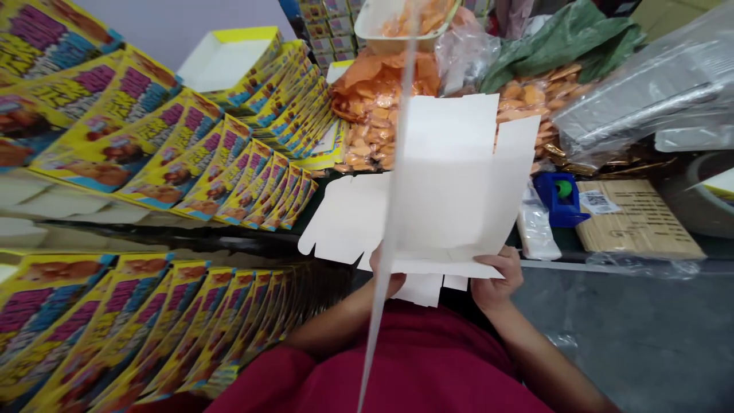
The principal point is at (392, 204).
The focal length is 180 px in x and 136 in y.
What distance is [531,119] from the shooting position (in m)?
0.21

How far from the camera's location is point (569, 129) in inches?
16.70

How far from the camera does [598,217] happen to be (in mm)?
393

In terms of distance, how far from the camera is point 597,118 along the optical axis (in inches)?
15.04

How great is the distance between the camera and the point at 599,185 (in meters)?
0.43

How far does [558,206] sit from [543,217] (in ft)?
0.14

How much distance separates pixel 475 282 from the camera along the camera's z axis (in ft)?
0.88

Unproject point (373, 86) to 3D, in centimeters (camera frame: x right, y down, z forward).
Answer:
(-5.6, -47.2, 54.9)

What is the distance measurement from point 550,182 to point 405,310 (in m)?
0.49

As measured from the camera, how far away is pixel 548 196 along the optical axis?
16.30 inches

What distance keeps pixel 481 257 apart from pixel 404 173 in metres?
0.20

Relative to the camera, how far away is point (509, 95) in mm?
487

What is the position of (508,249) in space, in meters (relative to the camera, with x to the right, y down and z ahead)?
(0.161, 0.081, 0.251)

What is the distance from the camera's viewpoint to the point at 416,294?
0.36m

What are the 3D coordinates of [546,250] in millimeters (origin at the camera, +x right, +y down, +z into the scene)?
(312, 122, 368)
